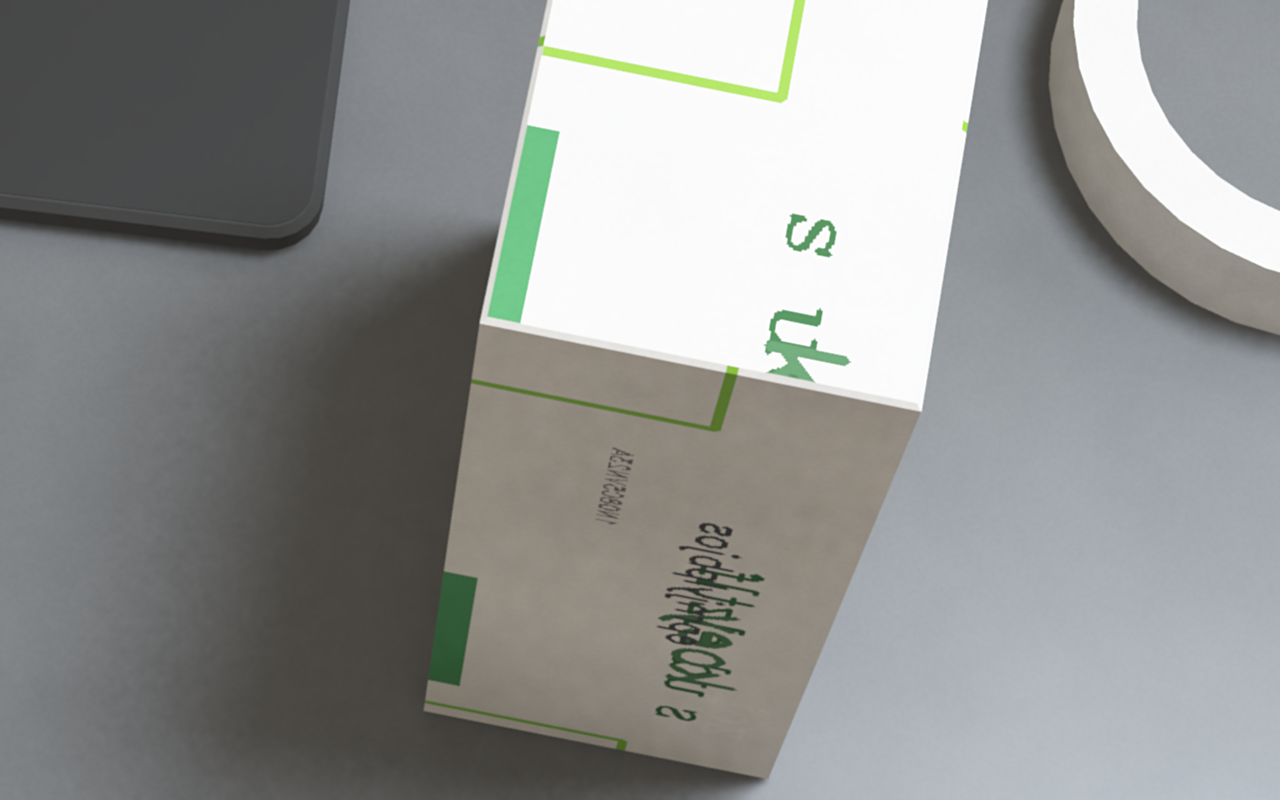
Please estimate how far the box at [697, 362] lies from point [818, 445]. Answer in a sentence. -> The direct distance between the box at [697, 362] and point [818, 445] works out to 1.1 in.
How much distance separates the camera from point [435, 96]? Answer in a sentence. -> From the viewpoint of this photo, point [435, 96] is 29.1 in away.
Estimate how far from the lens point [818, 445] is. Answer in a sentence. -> The depth at point [818, 445] is 22.0 in.
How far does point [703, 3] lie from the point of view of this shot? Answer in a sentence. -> Measured from the camera, point [703, 3] is 22.1 in away.
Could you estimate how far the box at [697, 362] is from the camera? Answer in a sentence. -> From the viewpoint of this photo, the box at [697, 362] is 21.3 in away.
